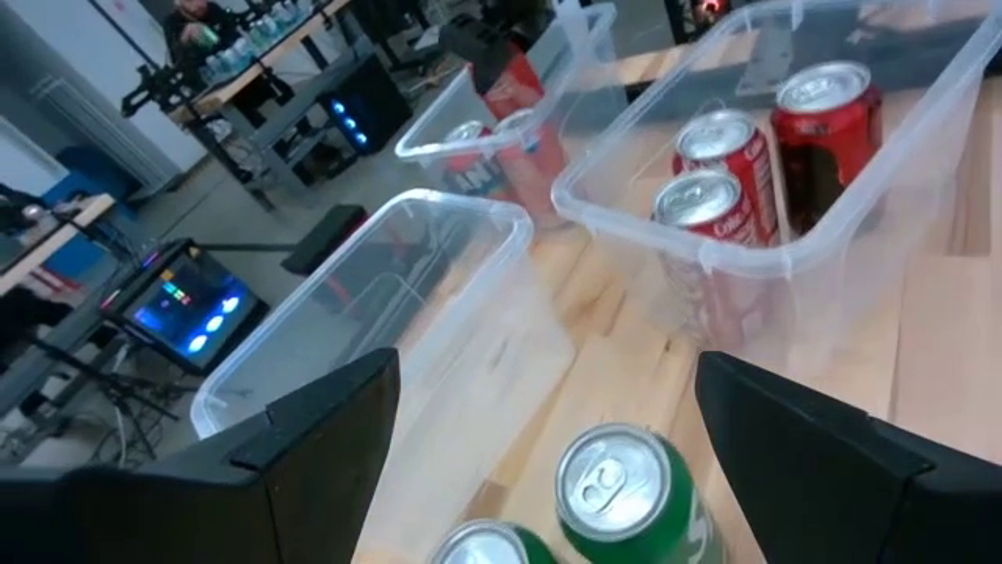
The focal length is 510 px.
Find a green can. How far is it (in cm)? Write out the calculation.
Pixel: (631, 511)
Edge pixels: (556, 493), (697, 493)
Span in the image = 697 - 556 = 141 px
True span ≈ 6.2 cm
Depth = focal length × true span / span in the image = 510 × 6.2 / 141 = 22.4 cm
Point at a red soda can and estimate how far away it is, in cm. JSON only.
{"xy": [534, 162], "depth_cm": 50.0}
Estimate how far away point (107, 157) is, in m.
4.81
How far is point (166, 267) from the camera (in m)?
2.42
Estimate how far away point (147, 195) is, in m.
5.24
